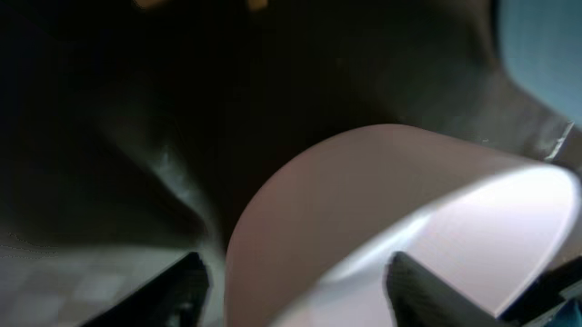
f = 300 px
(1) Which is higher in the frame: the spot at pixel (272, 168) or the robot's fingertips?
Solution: The spot at pixel (272, 168)
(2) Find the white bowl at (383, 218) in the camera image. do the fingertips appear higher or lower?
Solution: Lower
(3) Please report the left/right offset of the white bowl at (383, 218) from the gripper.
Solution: Right by 1.9 centimetres
